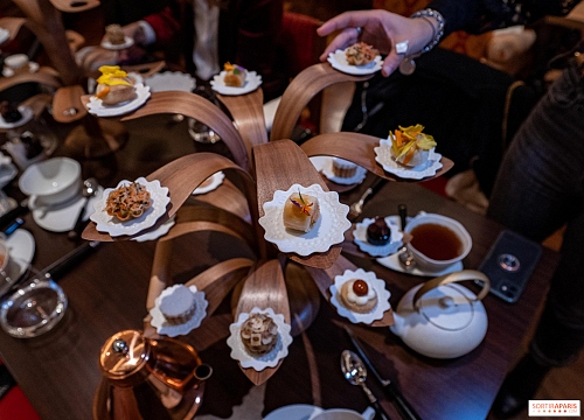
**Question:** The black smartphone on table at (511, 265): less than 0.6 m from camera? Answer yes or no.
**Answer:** no

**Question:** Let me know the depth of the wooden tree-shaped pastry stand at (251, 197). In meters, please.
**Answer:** 0.665

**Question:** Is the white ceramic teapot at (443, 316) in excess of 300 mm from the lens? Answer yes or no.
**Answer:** yes

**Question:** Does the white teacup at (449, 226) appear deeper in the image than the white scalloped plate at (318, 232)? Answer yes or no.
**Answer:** yes

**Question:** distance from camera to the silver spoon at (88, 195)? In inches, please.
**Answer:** 39.2

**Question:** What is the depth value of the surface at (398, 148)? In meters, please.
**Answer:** 0.613

